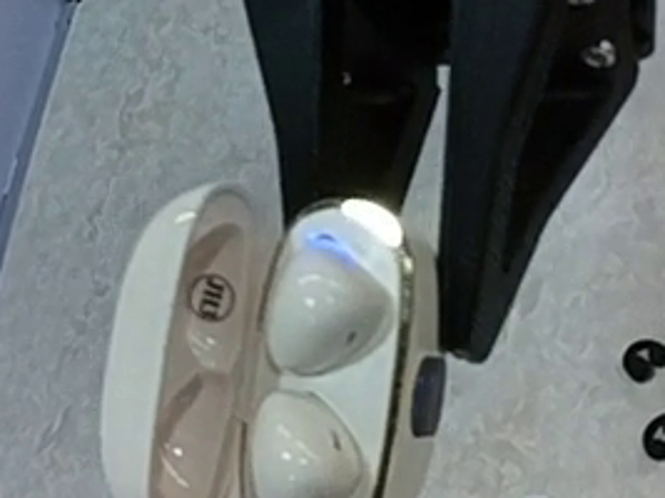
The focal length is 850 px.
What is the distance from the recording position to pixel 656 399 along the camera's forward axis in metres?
0.454

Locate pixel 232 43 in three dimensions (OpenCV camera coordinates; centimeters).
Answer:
(-9.2, -18.8, 76.0)

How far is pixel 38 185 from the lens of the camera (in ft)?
2.643

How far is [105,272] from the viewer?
27.86 inches

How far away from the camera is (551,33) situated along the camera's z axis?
0.125 meters

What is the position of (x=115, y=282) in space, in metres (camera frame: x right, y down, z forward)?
(-0.181, 0.030, 0.696)

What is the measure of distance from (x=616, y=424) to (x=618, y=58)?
1.153ft

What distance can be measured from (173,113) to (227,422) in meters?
0.667

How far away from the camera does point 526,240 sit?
0.147m

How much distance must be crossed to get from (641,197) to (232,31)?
424 mm

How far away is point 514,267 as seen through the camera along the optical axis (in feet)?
0.465

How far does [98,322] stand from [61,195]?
0.165 metres

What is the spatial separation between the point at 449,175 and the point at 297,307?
3.4 cm

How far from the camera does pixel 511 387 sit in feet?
1.639

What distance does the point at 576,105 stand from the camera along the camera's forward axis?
15.9 centimetres

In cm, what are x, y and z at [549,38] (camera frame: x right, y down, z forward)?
(3.4, -3.2, 12.6)

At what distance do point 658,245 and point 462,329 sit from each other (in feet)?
1.317

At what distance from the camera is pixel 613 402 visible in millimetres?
465
